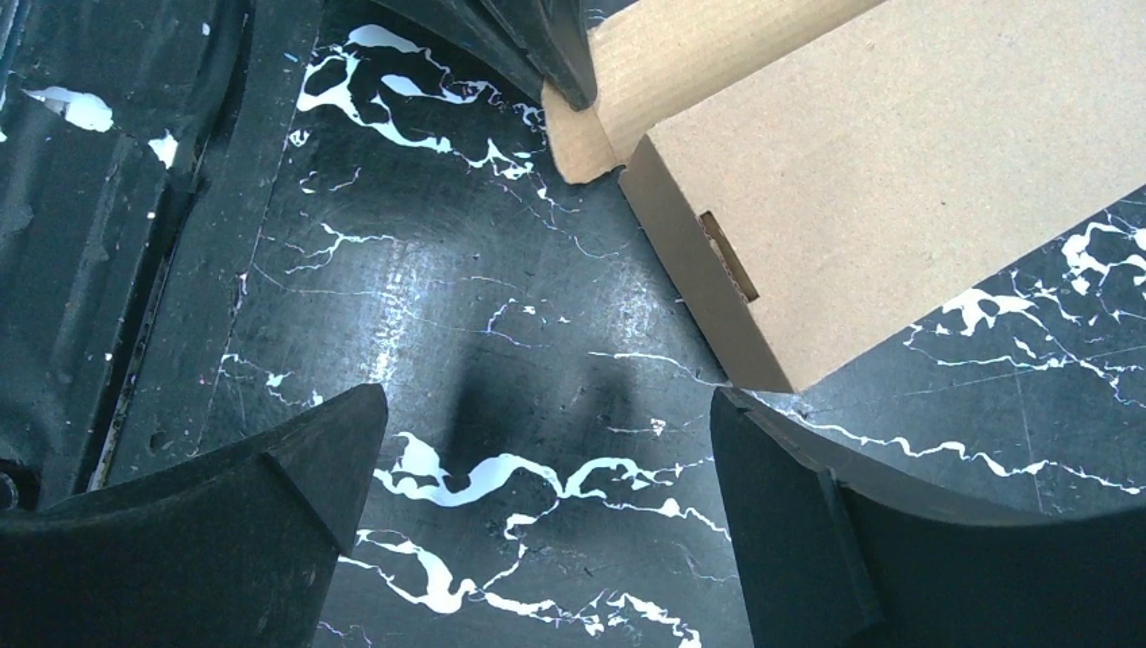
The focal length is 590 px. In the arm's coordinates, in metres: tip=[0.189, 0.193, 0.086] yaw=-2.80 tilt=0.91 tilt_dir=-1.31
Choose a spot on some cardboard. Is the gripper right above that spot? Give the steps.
Cardboard: at (900, 155)
Spot straight below the gripper: (532, 383)
Offset right in the picture: about 0.111 m
Offset up in the picture: about 0.072 m
Picture right, in the arm's axes = (cos(yaw), sin(yaw)) = (cos(-2.80), sin(-2.80)) = (-0.942, -0.335)
Picture up, in the arm's axes = (-sin(yaw), cos(yaw)) = (0.335, -0.942)
Move = offset right * picture right + offset up * picture up = 0.111 * (-0.942, -0.335) + 0.072 * (0.335, -0.942) = (-0.080, -0.105) m
New position = tip + move = (0.189, 0.193) + (-0.080, -0.105) = (0.109, 0.088) m
Distance to move = sqrt((-0.080)^2 + (-0.105)^2) = 0.132 m
Lined up (within 0.02 m)? 0.132 >= 0.02, so no
